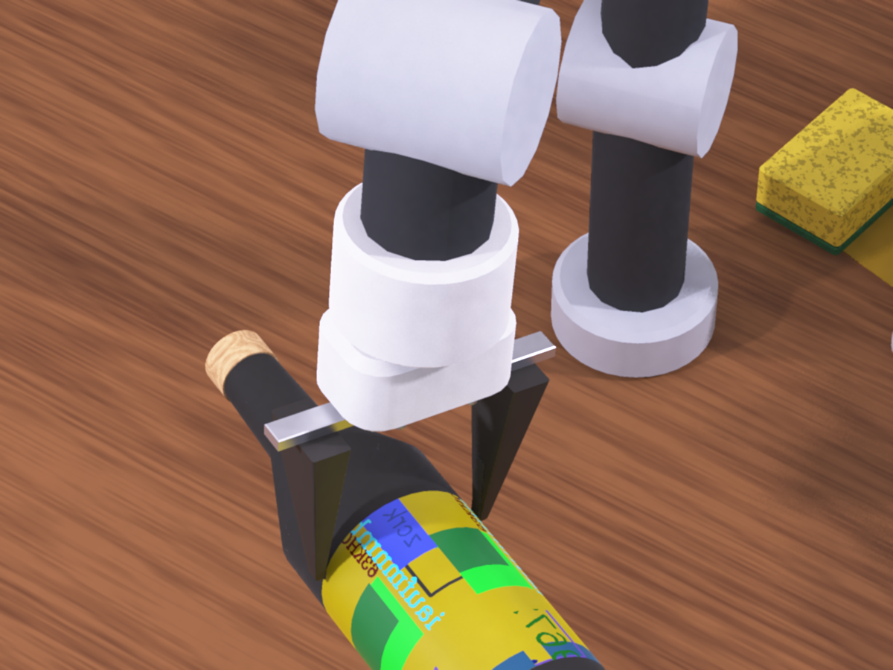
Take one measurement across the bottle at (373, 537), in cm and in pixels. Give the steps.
Physical size ≈ 7.4 cm
Edges: (311, 590), (444, 478)
Size in pixels = √((444 − 311)² + (590 − 478)²) = 174 px
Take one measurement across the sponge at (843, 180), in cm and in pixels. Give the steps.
Physical size ≈ 6.5 cm
Edges: (799, 132), (877, 217)
Size in pixels = √((877 − 799)² + (217 − 132)²) = 115 px
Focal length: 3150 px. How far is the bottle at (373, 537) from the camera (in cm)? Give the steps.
Depth = focal length × physical size ÷ size in pixels = 3150 × 7.4 ÷ 174 = 134.0 cm
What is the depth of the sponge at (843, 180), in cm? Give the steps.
Depth = focal length × physical size ÷ size in pixels = 3150 × 6.5 ÷ 115 = 178.0 cm
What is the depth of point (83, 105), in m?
1.849
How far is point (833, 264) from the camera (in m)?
1.758
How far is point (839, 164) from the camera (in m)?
1.763
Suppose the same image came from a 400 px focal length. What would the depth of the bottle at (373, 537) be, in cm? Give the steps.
Depth = focal length × physical size ÷ size in pixels = 400 × 7.4 ÷ 174 = 17.0 cm
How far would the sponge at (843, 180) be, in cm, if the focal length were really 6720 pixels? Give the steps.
Depth = focal length × physical size ÷ size in pixels = 6720 × 6.5 ÷ 115 = 379.8 cm
